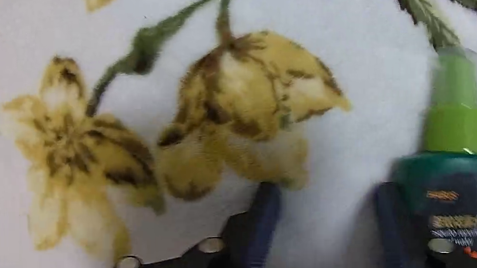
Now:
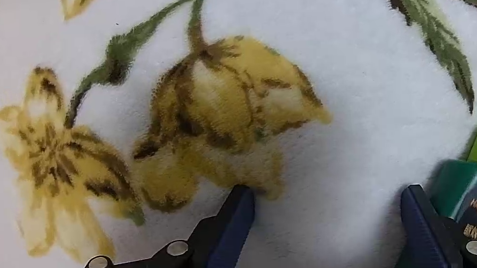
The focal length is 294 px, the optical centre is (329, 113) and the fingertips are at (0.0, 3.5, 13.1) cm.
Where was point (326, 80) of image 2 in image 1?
[345, 71]
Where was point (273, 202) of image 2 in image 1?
[299, 191]
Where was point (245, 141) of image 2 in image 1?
[270, 128]
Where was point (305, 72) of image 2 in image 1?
[326, 64]
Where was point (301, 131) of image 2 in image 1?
[324, 118]
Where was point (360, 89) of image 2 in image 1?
[376, 80]
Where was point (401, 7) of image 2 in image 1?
[408, 8]
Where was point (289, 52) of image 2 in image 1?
[312, 46]
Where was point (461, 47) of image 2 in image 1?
[461, 45]
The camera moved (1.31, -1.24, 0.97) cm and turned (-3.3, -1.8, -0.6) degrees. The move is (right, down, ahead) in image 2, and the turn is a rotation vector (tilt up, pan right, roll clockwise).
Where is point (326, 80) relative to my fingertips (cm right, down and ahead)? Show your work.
Same point in image 1: (345, 71)
Lens distortion: small
With the camera's turn undone = (345, 71) rotated by (3.3, 1.8, 0.6) degrees = (355, 54)
Disparity in x = 355 - 326 = 29 px
Pixels from centre = 355 - 329 = 26 px
Depth = (focal length * move right - pixels from centre * move ahead) / disparity = (294 * 1.31 - 26 * 0.97) / 29 = (385.14 - 25.22) / 29 = 359.92 / 29 = 12.4 cm
Right of the camera = (x - centre x) * depth / focal length = (326 - 329) * 12.4 / 294 = -0.1 cm
Down from the camera = (y - centre y) * depth / focal length = (80 - 113) * 12.4 / 294 = -1.4 cm
From the fingertips = (right, down, depth) - fingertips = (-0.1, -1.4, 12.4) - (0.0, 3.5, 13.1) = (-0.1, -4.9, -0.7) cm
Would the fingertips close on that exact spot? no
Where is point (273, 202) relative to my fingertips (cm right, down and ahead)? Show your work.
Same point in image 1: (299, 191)
Lens distortion: small
With the camera's turn undone = (299, 191) rotated by (3.3, 1.8, 0.6) degrees = (308, 173)
Disparity in x = 308 - 273 = 35 px
Pixels from centre = 308 - 329 = -21 px
Depth = (focal length * move right - pixels from centre * move ahead) / disparity = (294 * 1.31 - (-21) * 0.97) / 35 = (385.14 - (-20.37)) / 35 = 405.51 / 35 = 11.6 cm
Right of the camera ≈ -2.3 cm
Down from the camera ≈ 3.7 cm
From the fingertips = (right, down, depth) - fingertips = (-2.3, 3.7, 11.6) - (0.0, 3.5, 13.1) = (-2.3, 0.2, -1.5) cm
Would the fingertips close on that exact spot? maybe
